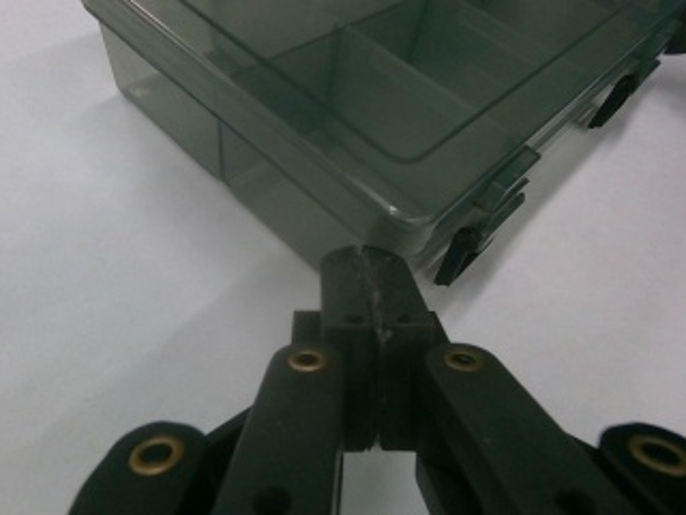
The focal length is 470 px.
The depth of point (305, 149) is 4.1 inches.
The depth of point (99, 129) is 6.1 inches.
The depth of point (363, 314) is 3.1 inches.
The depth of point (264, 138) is 4.4 inches.
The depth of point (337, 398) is 2.4 inches.
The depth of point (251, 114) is 4.4 inches.
